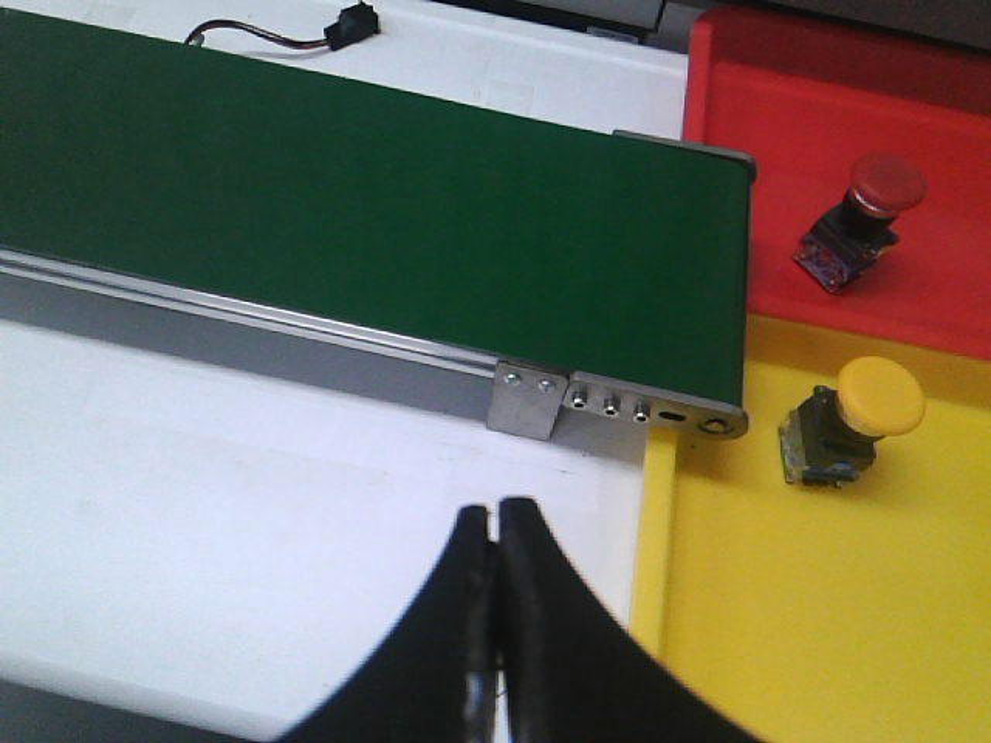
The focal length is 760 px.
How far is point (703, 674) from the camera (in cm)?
34.2
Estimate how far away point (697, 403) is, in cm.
33.3
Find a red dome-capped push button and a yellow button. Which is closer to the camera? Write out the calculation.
Red dome-capped push button: pixel (886, 181), depth ≈ 39.4 cm
Yellow button: pixel (883, 403), depth ≈ 33.3 cm
Comparison: 33.3 < 39.4
Answer: yellow button
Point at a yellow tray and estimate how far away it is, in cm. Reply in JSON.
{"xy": [824, 612], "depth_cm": 36.0}
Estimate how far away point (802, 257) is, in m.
0.454
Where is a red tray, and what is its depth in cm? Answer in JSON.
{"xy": [802, 93], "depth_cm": 54.2}
